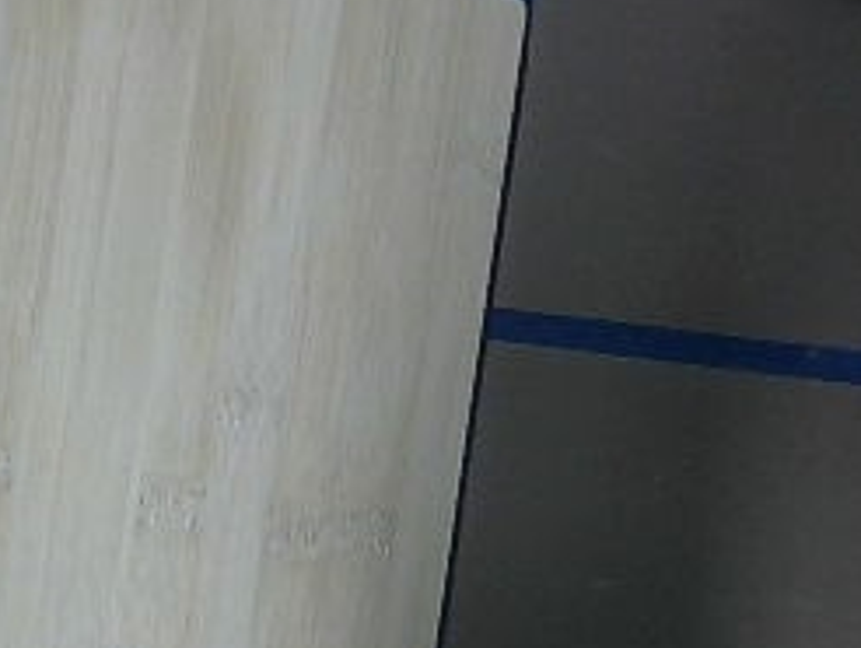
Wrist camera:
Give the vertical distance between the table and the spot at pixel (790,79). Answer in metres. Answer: 0.000
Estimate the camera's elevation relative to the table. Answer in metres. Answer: 0.479
